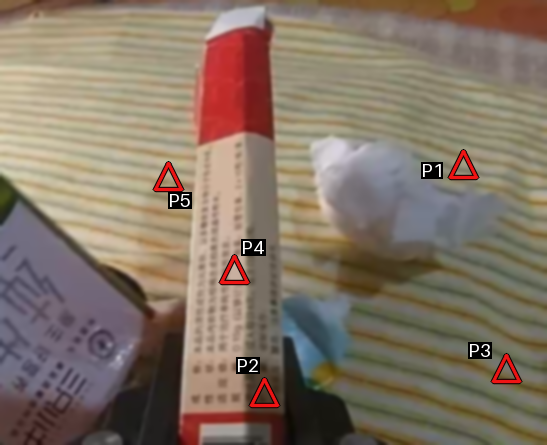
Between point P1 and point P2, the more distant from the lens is point P1.
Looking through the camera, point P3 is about 17 cm away.
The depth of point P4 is 10 cm.
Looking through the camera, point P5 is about 24 cm away.
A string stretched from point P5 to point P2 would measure 17 cm.
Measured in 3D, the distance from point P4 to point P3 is 13 cm.
